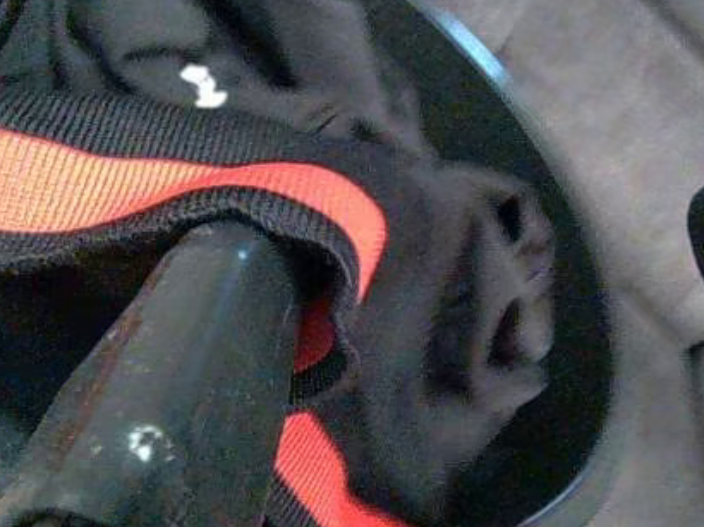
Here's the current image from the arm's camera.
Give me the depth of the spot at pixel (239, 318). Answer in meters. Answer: ~0.070m
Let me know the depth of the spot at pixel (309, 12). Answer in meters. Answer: ~0.178m
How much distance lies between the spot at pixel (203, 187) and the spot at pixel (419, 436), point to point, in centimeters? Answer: ~10.2cm
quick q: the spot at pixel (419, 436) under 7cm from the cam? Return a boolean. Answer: false
